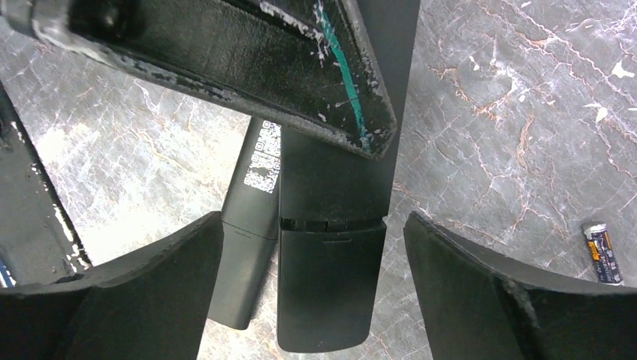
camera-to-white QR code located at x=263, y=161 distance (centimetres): 19
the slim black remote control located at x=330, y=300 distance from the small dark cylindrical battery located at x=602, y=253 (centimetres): 16
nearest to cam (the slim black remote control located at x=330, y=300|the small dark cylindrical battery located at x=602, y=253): slim black remote control
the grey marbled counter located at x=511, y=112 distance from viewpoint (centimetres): 19
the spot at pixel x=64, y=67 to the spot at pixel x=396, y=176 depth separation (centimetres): 3
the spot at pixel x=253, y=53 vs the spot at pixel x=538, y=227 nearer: spot at pixel x=253, y=53
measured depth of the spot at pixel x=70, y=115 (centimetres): 23
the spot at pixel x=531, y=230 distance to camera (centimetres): 19
